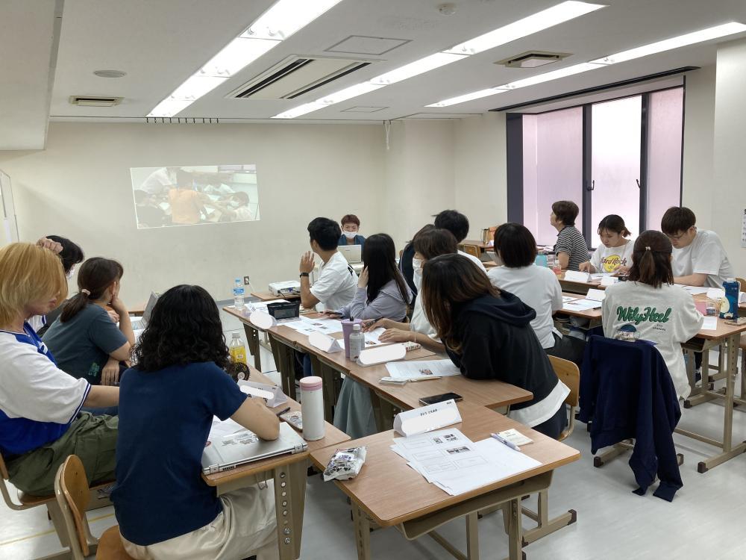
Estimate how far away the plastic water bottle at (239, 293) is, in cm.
457.0
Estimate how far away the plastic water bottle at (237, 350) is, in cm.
356.4
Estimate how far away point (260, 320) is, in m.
3.955
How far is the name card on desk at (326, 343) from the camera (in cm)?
318.6
